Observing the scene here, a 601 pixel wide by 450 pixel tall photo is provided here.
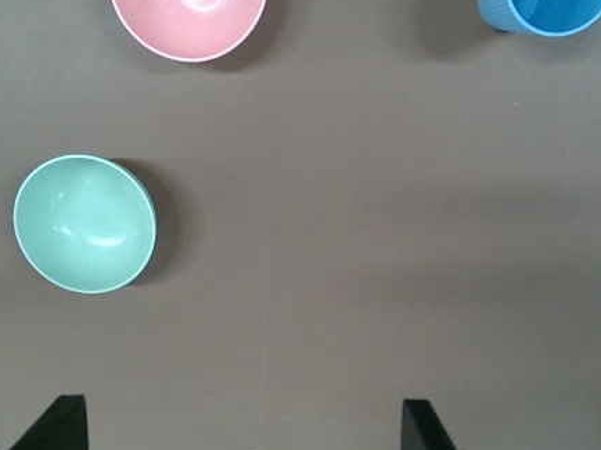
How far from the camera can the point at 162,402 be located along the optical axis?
600 millimetres

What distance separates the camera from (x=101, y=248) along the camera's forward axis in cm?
54.1

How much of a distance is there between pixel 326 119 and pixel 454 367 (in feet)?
0.987

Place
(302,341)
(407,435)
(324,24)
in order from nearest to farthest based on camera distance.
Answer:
(407,435), (324,24), (302,341)

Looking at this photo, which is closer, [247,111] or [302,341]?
[247,111]

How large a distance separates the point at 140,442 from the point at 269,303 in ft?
0.754

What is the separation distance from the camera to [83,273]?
526 mm

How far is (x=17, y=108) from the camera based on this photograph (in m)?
0.518

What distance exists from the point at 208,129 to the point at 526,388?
0.439 m

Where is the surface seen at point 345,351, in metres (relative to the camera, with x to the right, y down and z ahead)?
(0.048, 0.136, 0.582)

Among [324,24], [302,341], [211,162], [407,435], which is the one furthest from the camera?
[302,341]

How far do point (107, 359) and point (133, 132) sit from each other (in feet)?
0.831

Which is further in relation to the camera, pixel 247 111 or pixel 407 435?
pixel 247 111

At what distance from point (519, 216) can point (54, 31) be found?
1.608ft

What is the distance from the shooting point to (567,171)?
53.1 cm

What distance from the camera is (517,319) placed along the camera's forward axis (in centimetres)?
57.2

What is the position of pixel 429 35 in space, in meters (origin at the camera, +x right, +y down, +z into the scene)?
(0.121, -0.177, 0.499)

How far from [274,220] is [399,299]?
0.155 metres

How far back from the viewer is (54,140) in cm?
52.7

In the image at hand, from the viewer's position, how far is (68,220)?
0.531 metres

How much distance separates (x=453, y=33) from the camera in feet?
1.636

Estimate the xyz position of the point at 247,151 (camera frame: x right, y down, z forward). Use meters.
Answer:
(-0.053, -0.073, 0.528)

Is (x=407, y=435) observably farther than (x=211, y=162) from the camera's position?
No
